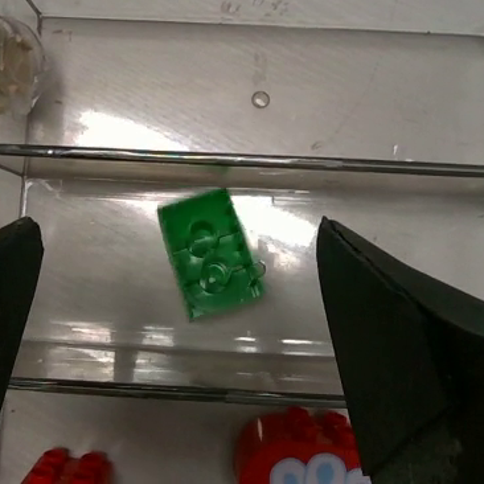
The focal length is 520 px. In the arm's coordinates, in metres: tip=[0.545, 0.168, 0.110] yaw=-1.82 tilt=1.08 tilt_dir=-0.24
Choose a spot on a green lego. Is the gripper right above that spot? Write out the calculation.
Green lego: pixel (218, 273)
Where the gripper would land: (188, 245)
Gap right in the image ≈ 0.013 m
Gap up in the image ≈ -0.011 m
Image right, in the arm's axes = (cos(yaw), sin(yaw)) = (cos(-1.82), sin(-1.82)) = (-0.247, -0.969)
Image up, in the arm's axes = (-sin(yaw), cos(yaw)) = (0.969, -0.247)
Move = gap right · image right + gap up · image up = 0.013 · (-0.247, -0.969) + (-0.011) · (0.969, -0.247) = (-0.014, -0.010) m
Target = tip + move = (0.545, 0.168) + (-0.014, -0.010) = (0.531, 0.158) m
Length of the move = √((-0.014)² + (-0.010)²) = 0.017 m
Lined up (within 0.02 m)? 0.017 < 0.02, so yes
